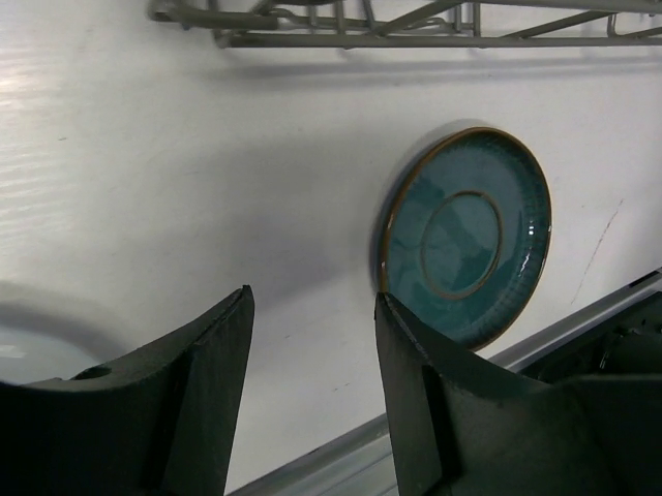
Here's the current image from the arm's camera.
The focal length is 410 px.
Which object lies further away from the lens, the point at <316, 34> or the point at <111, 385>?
The point at <316, 34>.
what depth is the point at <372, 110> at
Approximately 208 mm.
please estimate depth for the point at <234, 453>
Approximately 215 mm.
